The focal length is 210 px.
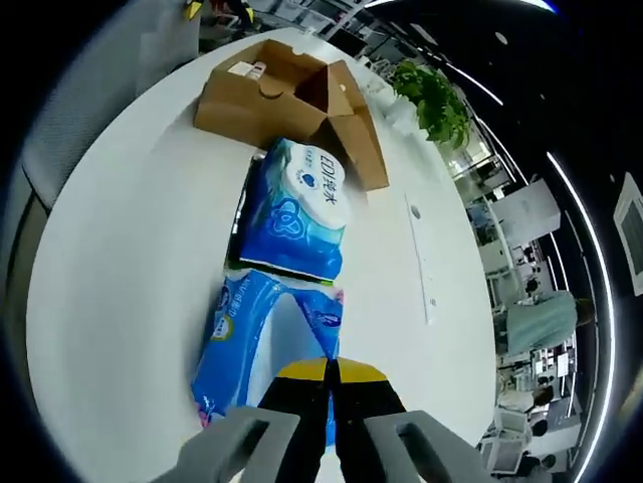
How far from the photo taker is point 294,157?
0.180 m

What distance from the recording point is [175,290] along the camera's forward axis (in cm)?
14.2

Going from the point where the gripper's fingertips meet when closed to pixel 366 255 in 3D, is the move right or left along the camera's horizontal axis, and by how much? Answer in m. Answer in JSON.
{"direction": "right", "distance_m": 0.037}

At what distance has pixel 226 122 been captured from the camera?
0.648 feet

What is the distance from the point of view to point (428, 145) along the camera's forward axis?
3.172 ft

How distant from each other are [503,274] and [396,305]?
3048mm

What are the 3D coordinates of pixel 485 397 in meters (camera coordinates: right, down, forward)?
(0.524, 0.472, 0.466)

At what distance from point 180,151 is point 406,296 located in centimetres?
38.2

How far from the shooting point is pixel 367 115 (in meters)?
0.421

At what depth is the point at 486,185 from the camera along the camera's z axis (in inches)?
174.42

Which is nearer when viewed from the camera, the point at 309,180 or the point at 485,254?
the point at 309,180

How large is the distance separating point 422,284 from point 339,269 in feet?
0.773

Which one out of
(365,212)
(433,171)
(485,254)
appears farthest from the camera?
(485,254)

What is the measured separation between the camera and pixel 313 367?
9.3 cm

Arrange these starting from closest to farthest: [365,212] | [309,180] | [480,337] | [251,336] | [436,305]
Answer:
1. [251,336]
2. [309,180]
3. [365,212]
4. [436,305]
5. [480,337]

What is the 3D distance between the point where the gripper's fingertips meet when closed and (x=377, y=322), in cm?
15.3

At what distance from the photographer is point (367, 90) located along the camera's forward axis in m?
0.656

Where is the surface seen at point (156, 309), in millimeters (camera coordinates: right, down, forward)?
(-144, 41, 126)

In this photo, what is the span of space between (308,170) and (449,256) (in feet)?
1.584

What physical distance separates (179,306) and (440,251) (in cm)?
53.1

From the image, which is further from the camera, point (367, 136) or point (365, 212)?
point (365, 212)

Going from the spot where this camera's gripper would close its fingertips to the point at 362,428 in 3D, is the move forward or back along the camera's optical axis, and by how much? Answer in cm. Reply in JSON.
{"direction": "back", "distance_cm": 7.6}

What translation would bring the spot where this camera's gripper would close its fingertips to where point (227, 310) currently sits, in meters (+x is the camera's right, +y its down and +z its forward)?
(-0.085, -0.020, 0.006)

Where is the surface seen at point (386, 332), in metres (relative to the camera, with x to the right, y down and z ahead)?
(0.074, 0.100, 0.273)

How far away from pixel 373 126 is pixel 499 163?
628.5cm

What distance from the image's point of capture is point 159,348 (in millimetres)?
116

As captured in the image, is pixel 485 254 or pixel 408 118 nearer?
pixel 408 118
